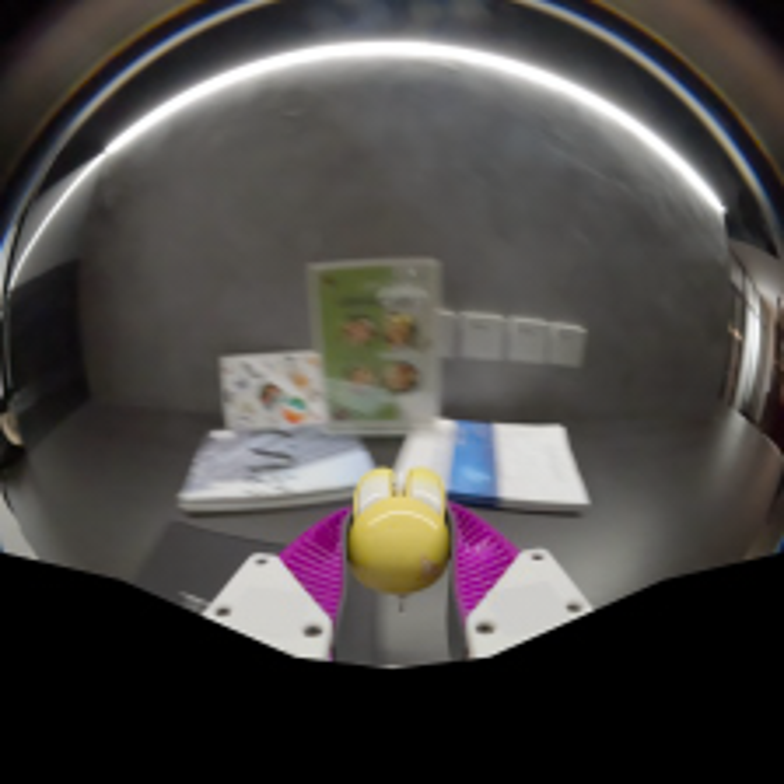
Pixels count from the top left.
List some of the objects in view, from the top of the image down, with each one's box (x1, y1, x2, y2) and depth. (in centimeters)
1. white wall socket: [458, 312, 508, 360]; 58.5 cm
2. white wall socket: [438, 312, 458, 357]; 57.9 cm
3. white wall socket: [508, 318, 550, 364]; 58.9 cm
4. white wall socket: [550, 322, 588, 368]; 58.7 cm
5. white patterned card: [220, 350, 326, 430]; 58.2 cm
6. white blue book: [396, 420, 592, 511]; 45.5 cm
7. white blue book: [178, 427, 374, 514]; 45.8 cm

